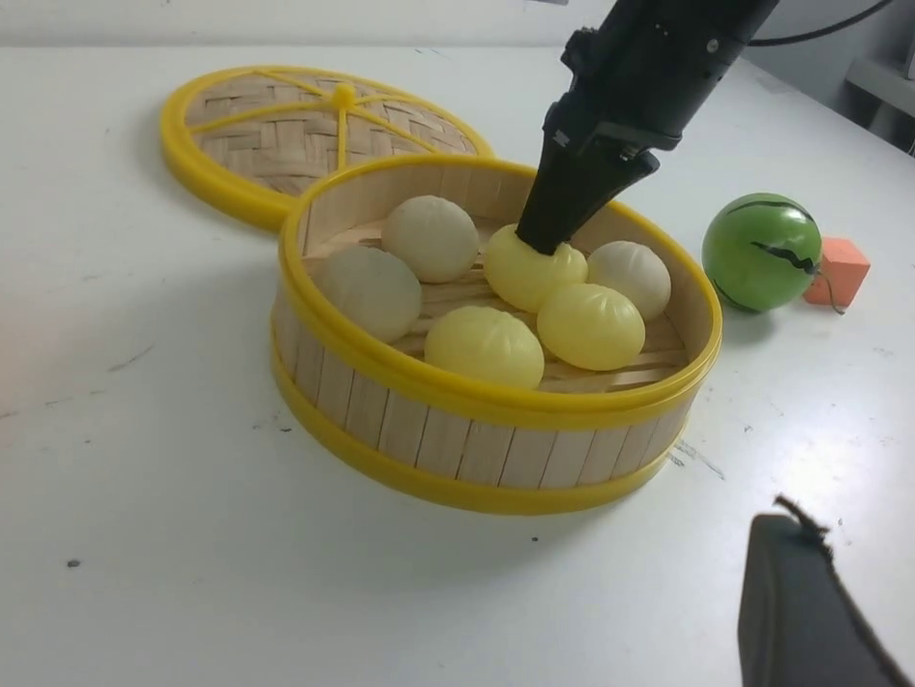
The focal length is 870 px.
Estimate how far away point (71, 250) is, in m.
0.457
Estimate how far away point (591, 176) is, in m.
0.417
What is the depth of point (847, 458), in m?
0.488
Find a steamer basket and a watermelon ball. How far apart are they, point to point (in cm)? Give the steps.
Steamer basket: pixel (269, 127), depth: about 55.9 cm
Watermelon ball: pixel (763, 238), depth: about 54.2 cm
Gap in the image plane: about 32.0 cm
Depth gap = 55.9 - 54.2 = 1.7 cm
Distance = sqrt(gap in the image plane^2 + depth gap^2) = sqrt(32.0^2 + 1.7^2) = 32.0 cm
